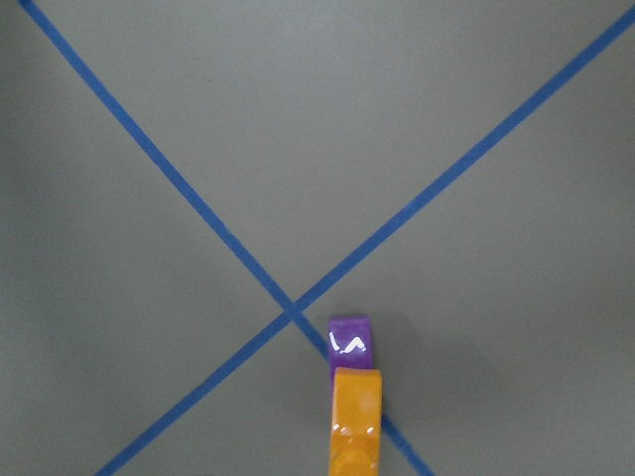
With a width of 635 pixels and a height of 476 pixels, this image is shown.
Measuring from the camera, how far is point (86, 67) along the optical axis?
38.7 centimetres

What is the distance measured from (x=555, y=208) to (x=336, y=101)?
0.202 metres

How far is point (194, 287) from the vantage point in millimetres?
400

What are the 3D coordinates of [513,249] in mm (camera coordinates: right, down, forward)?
(162, 11, 381)

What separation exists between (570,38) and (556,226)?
15.2cm

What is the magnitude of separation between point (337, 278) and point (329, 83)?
0.166 m

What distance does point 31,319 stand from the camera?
40.3cm

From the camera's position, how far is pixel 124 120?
0.393 metres

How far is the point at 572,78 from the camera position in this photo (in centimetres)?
36.8

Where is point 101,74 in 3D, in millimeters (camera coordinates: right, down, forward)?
(-190, -142, 402)

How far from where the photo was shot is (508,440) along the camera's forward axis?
14.77 inches

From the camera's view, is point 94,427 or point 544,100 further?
point 94,427

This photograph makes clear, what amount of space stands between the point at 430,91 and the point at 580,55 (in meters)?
0.121

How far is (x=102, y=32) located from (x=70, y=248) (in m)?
0.192

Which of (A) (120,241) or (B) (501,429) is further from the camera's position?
(A) (120,241)

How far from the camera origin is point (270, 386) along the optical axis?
393 millimetres

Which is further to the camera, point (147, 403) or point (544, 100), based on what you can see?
point (147, 403)

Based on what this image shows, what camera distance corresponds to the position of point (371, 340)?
38.7 centimetres

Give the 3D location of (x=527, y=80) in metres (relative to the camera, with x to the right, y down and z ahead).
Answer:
(0.170, -0.127, 0.374)

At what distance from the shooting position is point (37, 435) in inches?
15.84

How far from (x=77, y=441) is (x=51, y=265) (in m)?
0.157
